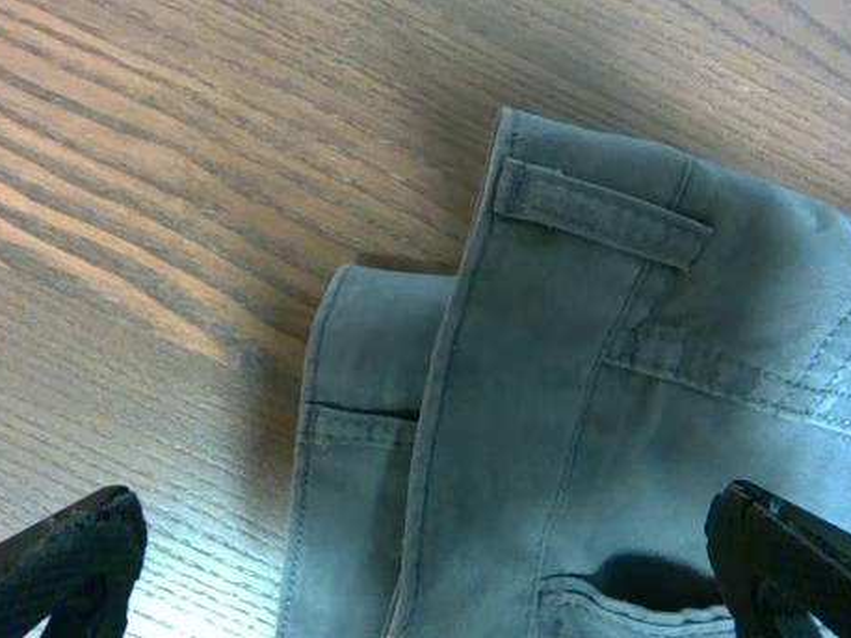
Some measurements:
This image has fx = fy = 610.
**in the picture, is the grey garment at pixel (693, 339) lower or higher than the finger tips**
higher

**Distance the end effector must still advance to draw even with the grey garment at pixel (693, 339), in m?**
0.097 meters

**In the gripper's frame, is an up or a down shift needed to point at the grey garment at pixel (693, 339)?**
down

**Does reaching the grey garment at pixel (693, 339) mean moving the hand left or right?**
right

